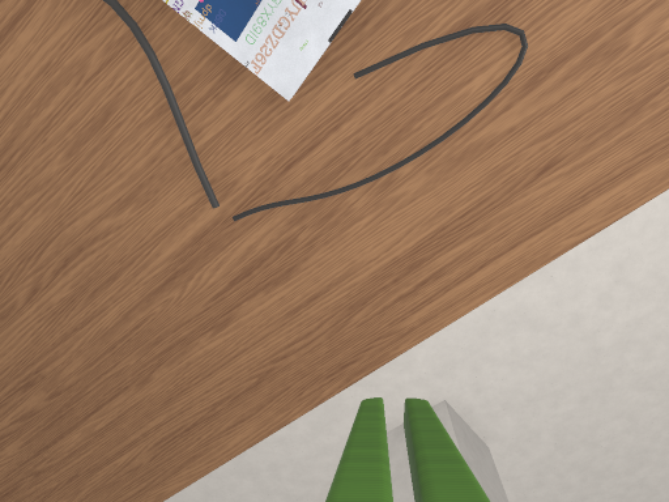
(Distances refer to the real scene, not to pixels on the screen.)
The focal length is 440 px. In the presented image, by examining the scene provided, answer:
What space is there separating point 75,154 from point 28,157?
1.58 inches

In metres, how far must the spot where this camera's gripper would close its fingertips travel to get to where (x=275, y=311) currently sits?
0.34

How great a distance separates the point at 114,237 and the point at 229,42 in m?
0.20

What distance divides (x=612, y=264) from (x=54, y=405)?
1520mm

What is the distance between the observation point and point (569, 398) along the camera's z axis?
1.65 m

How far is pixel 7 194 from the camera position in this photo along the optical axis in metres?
0.39

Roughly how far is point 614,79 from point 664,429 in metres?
1.92

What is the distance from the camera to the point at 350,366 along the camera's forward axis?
1.514 feet

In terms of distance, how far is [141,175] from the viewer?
37.8 cm

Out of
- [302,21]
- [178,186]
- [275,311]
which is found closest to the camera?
[302,21]

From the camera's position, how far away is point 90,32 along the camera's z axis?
13.04 inches

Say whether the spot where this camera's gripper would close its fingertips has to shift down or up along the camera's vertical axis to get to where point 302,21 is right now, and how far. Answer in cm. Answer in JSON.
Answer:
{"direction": "up", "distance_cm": 19.4}

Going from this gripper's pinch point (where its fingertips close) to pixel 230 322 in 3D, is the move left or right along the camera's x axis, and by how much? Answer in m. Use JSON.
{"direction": "left", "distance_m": 0.116}

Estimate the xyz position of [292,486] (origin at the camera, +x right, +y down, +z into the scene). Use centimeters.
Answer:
(-17.9, 99.6, 187.6)

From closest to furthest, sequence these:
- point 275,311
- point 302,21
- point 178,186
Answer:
point 302,21
point 178,186
point 275,311

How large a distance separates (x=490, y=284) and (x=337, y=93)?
22.3cm

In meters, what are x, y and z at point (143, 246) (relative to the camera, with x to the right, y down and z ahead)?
(-0.175, -0.004, 0.406)

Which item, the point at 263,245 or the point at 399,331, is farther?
the point at 399,331

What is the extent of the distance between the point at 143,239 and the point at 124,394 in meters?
0.19

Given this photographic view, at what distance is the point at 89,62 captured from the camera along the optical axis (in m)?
0.34

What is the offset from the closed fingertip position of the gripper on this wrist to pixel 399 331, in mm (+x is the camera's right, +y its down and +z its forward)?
(51, 44, 342)

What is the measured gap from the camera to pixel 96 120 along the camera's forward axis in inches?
14.12

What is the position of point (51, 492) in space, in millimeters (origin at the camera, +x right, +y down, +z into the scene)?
(-350, 298, 549)

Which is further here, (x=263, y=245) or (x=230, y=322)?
(x=230, y=322)

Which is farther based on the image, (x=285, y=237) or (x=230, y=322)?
(x=230, y=322)

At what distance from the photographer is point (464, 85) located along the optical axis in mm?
344

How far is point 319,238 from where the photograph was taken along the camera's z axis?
0.40 m
